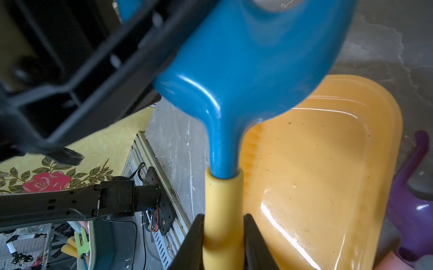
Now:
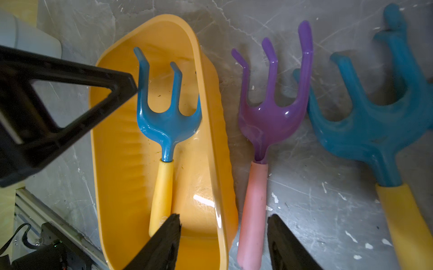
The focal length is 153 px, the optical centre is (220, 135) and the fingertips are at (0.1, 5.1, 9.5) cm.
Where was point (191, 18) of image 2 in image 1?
[358, 65]
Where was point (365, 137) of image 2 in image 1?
out of view
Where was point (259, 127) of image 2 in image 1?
[418, 225]
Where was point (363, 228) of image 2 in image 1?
out of view
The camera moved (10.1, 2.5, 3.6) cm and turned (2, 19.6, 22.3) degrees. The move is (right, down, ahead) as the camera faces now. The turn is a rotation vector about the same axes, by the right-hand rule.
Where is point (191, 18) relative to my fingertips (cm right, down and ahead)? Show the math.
In image 1: (358, 65)
Lens distortion: small
Corrected for the turn = (358, 65) rotated by (-2, -19.6, -22.3) degrees = (256, 53)
Parallax in x = 256 - 191 = 65 px
Pixels from centre = 256 - 220 = 36 px
Depth = (focal length * move right - pixels from centre * move ahead) / parallax = (153 * 10.1 - 36 * 3.6) / 65 = (1545.3 - 129.6) / 65 = 1415.7 / 65 = 21.8 cm
Right of the camera ~ -4.2 cm
Down from the camera ~ -15.7 cm
From the fingertips = (right, down, depth) - fingertips = (-4.2, -15.7, 21.8) - (0.1, 5.1, 9.5) = (-4.3, -20.8, 12.3) cm
Is that point where the fingertips would close? no
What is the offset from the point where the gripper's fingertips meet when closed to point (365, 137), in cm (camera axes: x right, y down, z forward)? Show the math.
In image 1: out of view, so can't triangulate
Estimated depth ~ 11.7 cm
Right of the camera = (x - centre x) * depth / focal length = (365 - 220) * 11.7 / 153 = 11.1 cm
Down from the camera = (y - centre y) * depth / focal length = (137 - 135) * 11.7 / 153 = 0.2 cm
From the fingertips = (right, down, depth) - fingertips = (11.1, 0.2, 11.7) - (0.1, 5.1, 9.5) = (11.0, -4.9, 2.2) cm
Is that point where the fingertips would close? no
